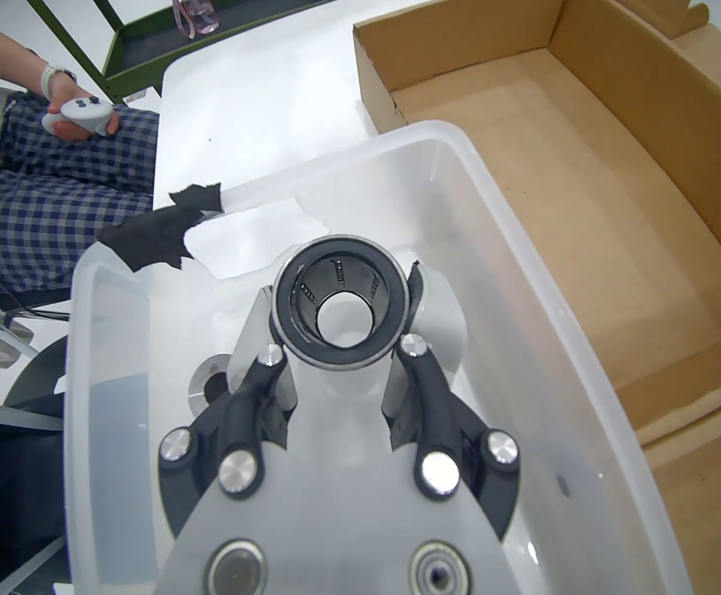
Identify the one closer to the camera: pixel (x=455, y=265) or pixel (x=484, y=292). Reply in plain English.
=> Of pixel (x=455, y=265) and pixel (x=484, y=292), the shallower in depth is pixel (x=484, y=292).
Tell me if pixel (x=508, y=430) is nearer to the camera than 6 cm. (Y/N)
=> N.
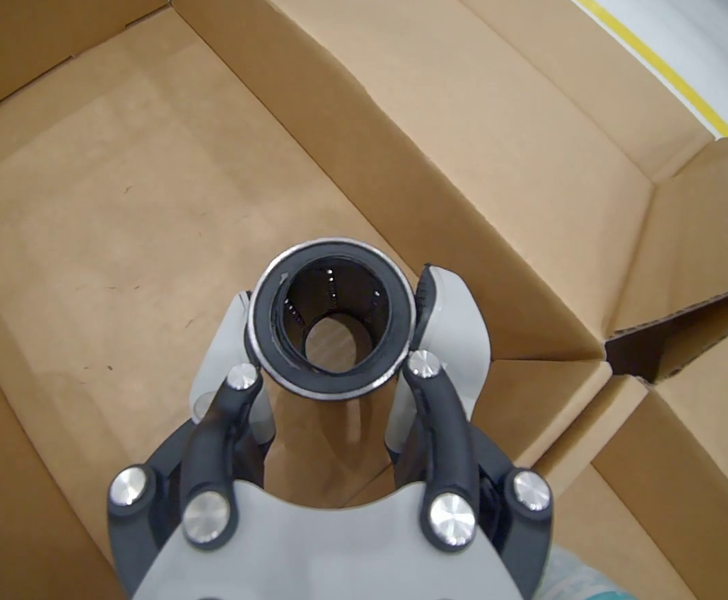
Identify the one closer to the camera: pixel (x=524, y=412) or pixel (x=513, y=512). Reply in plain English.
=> Of pixel (x=524, y=412) and pixel (x=513, y=512), the shallower in depth is pixel (x=513, y=512).
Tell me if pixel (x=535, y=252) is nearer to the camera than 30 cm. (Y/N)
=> Y.
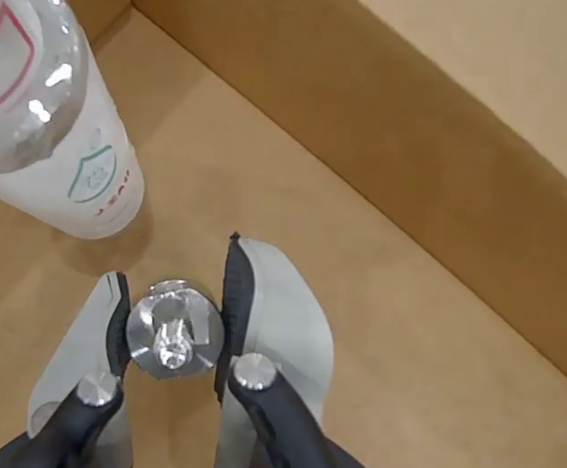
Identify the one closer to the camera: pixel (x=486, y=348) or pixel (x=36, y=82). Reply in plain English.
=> Of pixel (x=486, y=348) and pixel (x=36, y=82), the shallower in depth is pixel (x=36, y=82).
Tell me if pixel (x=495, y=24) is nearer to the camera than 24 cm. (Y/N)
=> Y.
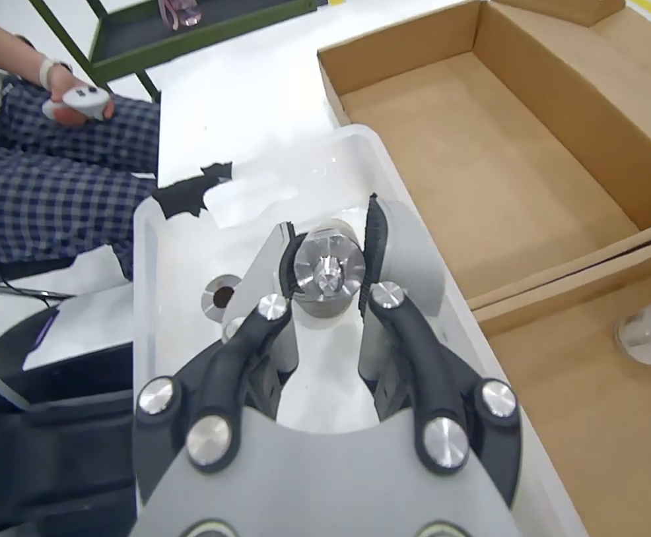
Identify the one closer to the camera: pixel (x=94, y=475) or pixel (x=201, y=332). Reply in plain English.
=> Of pixel (x=94, y=475) and pixel (x=201, y=332), the shallower in depth is pixel (x=201, y=332).
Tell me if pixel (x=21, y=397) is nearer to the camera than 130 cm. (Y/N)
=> Y.
